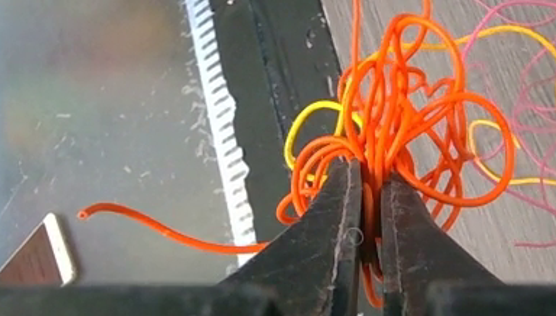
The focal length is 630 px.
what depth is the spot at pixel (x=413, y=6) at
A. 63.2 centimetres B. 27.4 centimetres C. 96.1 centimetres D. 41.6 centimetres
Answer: D.
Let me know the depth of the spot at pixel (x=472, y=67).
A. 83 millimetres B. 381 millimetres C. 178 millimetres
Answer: B.
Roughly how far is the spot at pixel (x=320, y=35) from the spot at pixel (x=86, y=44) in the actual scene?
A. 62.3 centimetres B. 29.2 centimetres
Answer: B.
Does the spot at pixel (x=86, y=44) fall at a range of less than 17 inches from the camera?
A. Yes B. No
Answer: B.
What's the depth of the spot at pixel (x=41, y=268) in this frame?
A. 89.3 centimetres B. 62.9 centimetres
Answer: B.
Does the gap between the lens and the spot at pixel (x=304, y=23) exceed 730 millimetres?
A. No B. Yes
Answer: A.
